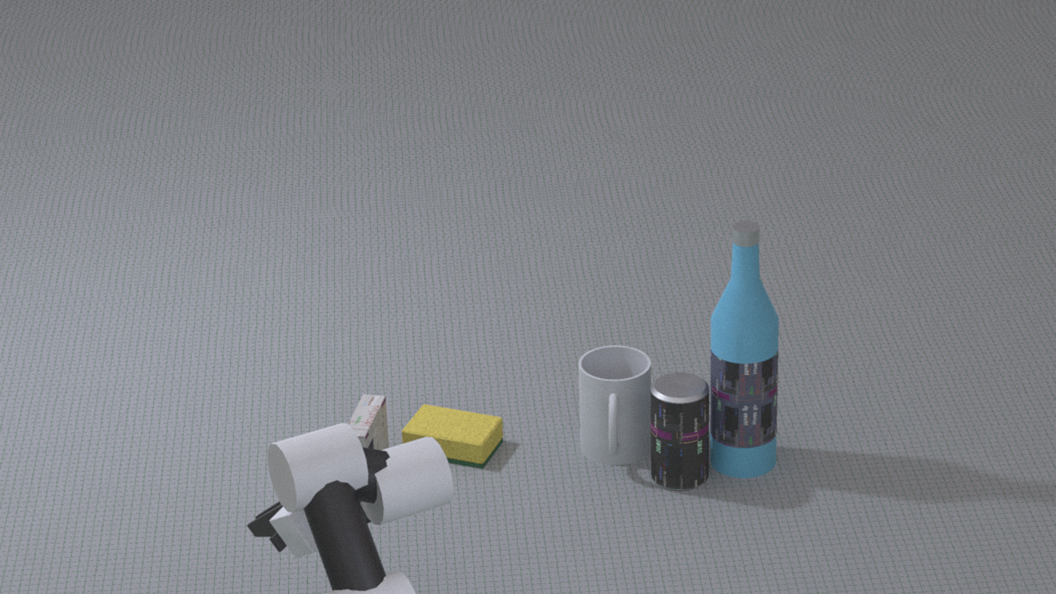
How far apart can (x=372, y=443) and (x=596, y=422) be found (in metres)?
0.258

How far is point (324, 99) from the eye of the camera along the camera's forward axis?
3.866 m

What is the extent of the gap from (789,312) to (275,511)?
898 millimetres

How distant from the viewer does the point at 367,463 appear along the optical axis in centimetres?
239.6

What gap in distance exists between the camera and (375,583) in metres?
2.350

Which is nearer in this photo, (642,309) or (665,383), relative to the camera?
(665,383)

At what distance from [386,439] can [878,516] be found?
22.64 inches

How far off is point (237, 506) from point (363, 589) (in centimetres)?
52.3

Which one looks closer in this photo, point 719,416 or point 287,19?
point 719,416

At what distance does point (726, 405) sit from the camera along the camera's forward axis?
2821 mm

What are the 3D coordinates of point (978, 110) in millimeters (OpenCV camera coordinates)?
(676, -280, 3758)

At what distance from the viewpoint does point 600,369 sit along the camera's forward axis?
2920mm

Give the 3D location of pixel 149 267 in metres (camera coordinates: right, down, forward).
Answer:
(-0.510, -0.040, 3.375)

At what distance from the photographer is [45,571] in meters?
2.730

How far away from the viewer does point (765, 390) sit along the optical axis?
9.225 feet

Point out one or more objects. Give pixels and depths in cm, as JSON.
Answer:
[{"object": "sponge", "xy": [457, 433], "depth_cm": 289.7}, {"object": "bottle", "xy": [744, 366], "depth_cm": 279.0}]

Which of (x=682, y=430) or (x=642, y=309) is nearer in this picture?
(x=682, y=430)

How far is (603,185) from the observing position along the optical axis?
3.563 m
